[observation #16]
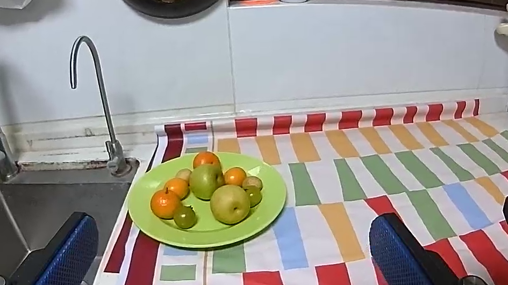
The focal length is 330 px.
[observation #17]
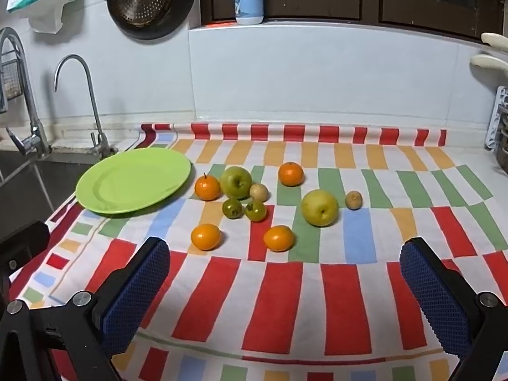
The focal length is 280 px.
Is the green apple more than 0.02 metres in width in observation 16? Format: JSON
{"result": true}
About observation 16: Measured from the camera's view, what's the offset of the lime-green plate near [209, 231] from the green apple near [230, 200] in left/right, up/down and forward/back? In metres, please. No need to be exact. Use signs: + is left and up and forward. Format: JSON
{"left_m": 0.03, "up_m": -0.04, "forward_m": 0.00}
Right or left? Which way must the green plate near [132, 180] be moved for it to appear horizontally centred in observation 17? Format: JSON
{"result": "right"}
